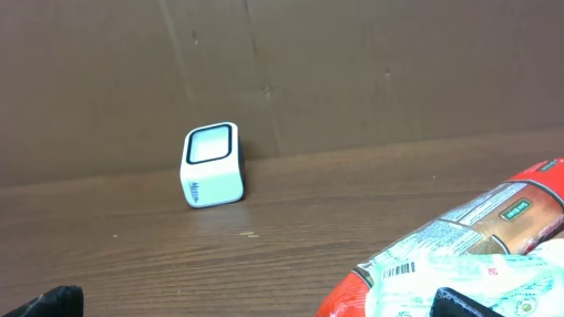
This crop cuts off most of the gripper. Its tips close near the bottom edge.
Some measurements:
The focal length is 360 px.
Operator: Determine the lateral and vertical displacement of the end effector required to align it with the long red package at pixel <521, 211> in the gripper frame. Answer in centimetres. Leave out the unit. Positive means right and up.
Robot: 21.9, -7.8
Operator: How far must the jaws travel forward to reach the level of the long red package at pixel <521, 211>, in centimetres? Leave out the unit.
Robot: 18.4
